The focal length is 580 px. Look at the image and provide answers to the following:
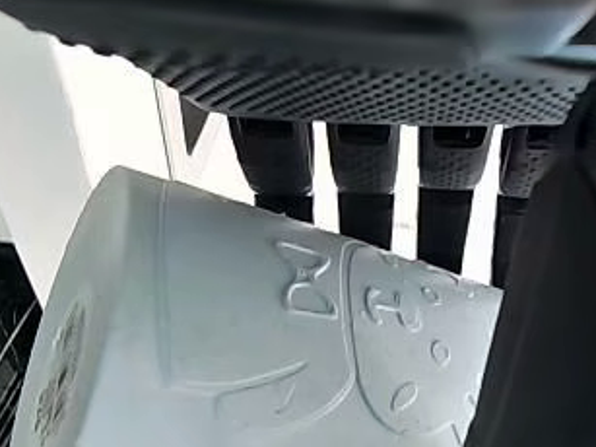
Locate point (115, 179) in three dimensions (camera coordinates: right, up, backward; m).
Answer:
(-0.027, 0.006, -0.095)

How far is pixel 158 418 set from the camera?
83mm

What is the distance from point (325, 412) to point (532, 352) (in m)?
0.045

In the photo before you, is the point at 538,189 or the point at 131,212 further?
the point at 131,212

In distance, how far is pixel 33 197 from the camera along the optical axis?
0.877 ft

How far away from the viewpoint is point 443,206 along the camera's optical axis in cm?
13.7

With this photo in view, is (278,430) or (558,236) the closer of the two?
(558,236)

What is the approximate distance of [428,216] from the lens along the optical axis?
0.141m

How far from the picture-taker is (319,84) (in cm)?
7.9

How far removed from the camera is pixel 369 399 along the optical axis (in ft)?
0.303

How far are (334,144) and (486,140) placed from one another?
3.5 centimetres

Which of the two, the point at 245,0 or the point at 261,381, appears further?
the point at 261,381

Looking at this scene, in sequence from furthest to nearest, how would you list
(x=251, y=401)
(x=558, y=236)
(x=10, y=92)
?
(x=10, y=92) > (x=251, y=401) > (x=558, y=236)

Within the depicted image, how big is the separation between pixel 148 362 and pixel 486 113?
0.058 m

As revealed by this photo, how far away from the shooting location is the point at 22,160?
256 mm

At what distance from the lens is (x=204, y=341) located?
8.7cm

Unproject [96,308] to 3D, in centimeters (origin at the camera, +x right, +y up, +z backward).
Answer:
(-2.9, -1.3, -9.0)

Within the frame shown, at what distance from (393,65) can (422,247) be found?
0.093 metres

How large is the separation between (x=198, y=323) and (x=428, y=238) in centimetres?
7.6

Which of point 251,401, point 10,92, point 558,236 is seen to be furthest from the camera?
point 10,92

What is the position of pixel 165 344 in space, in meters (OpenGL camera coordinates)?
(-0.018, -0.017, -0.085)

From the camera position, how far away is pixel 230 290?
91mm

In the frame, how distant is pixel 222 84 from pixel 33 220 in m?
0.217
